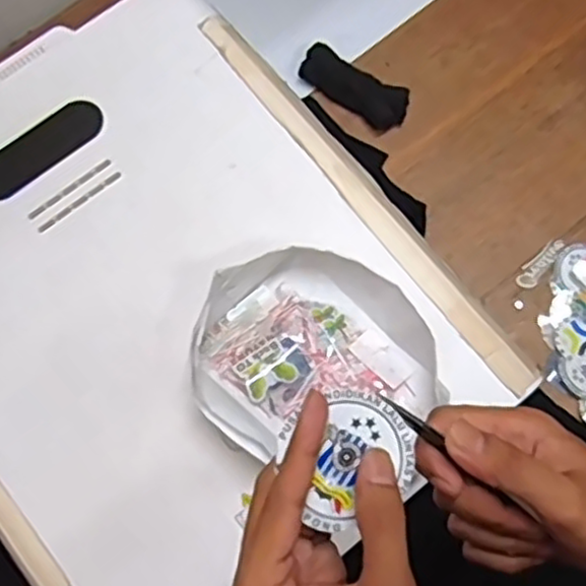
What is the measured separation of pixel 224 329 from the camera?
0.579 m

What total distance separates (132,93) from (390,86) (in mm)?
297

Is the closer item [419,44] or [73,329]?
[73,329]

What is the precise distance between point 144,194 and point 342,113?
0.952 ft

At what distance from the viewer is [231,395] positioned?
557mm

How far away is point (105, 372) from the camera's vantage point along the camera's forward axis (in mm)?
600

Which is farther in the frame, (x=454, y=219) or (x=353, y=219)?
(x=454, y=219)

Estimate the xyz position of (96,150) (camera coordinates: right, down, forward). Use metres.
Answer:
(-0.167, -0.121, 0.644)

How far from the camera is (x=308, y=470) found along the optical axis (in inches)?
12.25

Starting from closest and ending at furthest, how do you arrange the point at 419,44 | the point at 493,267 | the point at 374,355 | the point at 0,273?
the point at 374,355, the point at 0,273, the point at 493,267, the point at 419,44

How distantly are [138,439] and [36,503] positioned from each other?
8.8 centimetres

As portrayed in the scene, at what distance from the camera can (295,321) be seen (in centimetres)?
57.3

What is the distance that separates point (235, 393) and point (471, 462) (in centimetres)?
26.6

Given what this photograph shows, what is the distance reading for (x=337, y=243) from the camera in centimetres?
60.4

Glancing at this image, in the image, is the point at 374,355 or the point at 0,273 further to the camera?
the point at 0,273

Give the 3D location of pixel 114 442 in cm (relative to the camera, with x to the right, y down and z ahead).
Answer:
(-14.0, 11.8, 58.4)

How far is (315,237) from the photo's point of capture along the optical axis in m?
0.608

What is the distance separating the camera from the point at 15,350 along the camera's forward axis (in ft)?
1.990

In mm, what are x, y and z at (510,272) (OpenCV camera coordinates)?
(229, -22, 751)

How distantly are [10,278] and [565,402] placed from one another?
522 millimetres

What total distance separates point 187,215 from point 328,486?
1.146ft

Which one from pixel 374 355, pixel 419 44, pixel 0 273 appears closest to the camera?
pixel 374 355

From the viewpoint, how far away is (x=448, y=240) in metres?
0.758
